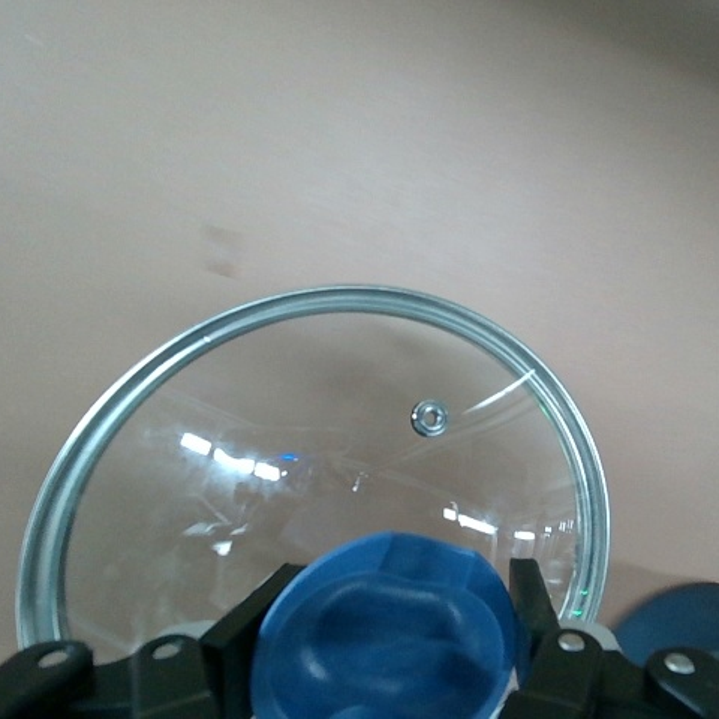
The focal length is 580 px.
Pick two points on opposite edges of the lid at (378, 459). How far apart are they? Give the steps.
True size ≈ 17.3 cm
Opposite edges: (42, 488), (592, 441)
Apparent size = √((592 − 42)² + (488 − 441)²) = 552 px
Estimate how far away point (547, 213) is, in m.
0.38
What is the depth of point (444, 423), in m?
0.39
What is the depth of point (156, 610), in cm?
27.7
